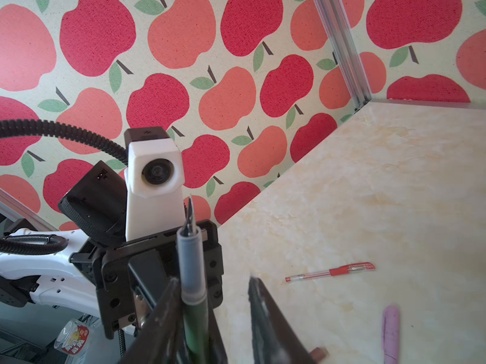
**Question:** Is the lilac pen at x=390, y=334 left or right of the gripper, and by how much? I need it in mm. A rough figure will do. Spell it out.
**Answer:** right two hundred thirty-two millimetres

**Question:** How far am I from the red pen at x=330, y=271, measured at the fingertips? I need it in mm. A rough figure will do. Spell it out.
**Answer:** three hundred sixty-one millimetres

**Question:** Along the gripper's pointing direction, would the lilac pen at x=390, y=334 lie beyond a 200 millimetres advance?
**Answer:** no

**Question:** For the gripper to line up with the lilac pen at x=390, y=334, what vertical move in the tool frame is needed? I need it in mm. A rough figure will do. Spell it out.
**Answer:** down two hundred nine millimetres

